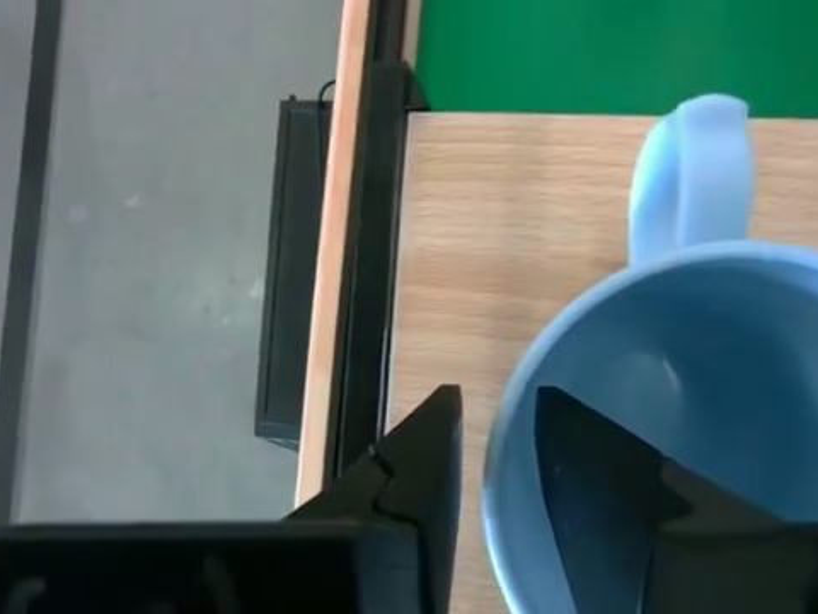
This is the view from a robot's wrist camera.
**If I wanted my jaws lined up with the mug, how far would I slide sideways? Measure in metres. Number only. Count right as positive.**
0.067

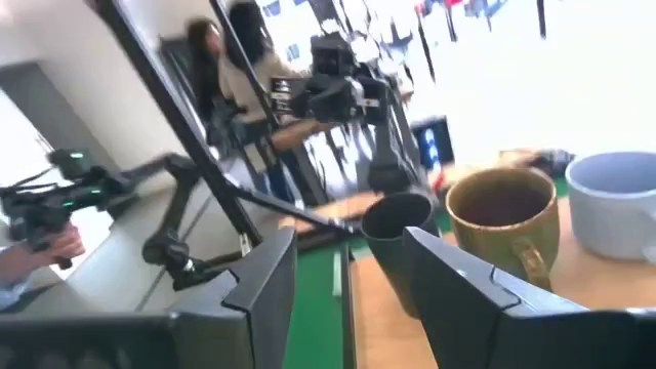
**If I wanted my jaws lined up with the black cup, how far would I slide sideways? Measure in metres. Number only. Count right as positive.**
0.077

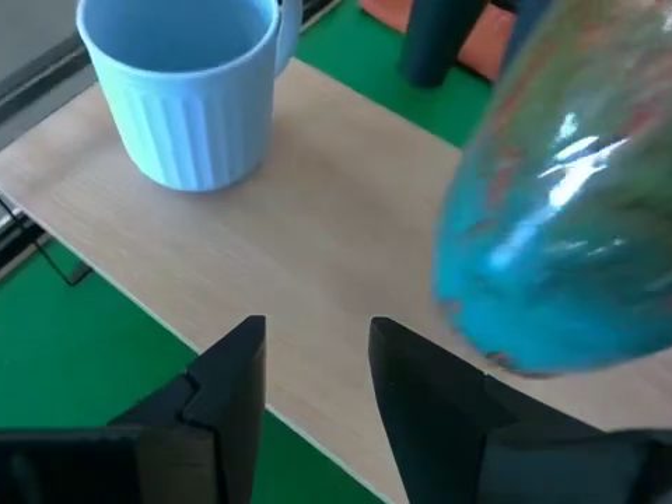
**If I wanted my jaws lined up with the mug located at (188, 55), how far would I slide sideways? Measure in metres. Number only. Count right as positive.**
-0.059

